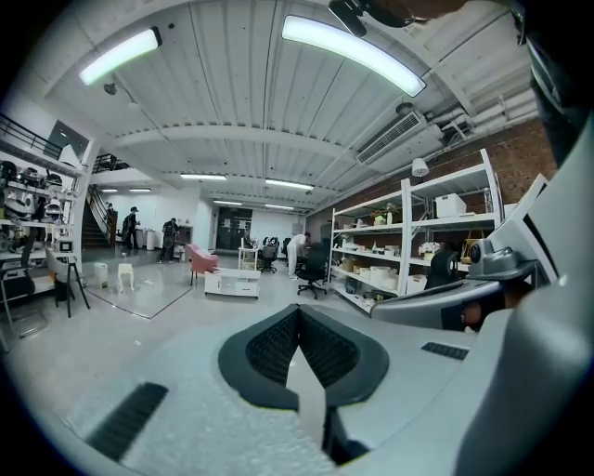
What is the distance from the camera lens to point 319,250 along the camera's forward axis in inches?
129.67

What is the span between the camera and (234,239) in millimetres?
5762

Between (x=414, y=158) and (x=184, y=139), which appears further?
(x=184, y=139)

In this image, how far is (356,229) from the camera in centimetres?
243.9

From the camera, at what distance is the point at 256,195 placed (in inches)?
224.67

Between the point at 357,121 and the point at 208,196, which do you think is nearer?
the point at 357,121

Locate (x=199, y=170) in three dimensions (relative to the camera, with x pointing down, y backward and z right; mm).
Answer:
(-1861, -3352, -2804)

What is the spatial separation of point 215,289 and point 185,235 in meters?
3.482

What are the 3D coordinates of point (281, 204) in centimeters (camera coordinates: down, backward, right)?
(-132.8, -584.4, -64.0)

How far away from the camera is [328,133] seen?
2.008 m

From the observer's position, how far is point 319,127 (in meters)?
1.904

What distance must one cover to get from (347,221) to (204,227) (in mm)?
5423

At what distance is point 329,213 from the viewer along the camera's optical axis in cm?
526.7

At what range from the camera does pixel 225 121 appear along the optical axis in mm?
1751

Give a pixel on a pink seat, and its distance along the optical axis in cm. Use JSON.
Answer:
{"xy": [200, 260], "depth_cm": 256.2}

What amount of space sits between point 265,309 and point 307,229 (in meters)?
5.260

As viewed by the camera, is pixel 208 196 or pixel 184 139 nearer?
pixel 184 139

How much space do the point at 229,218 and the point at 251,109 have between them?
4.890 metres
